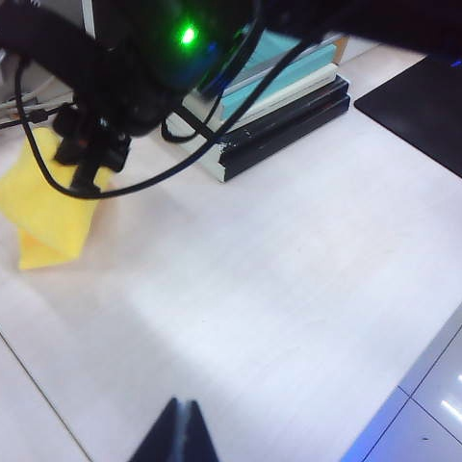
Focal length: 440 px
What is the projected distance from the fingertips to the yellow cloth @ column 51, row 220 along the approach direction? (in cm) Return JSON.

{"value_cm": 31.9}

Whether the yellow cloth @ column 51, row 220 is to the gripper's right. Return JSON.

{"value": false}

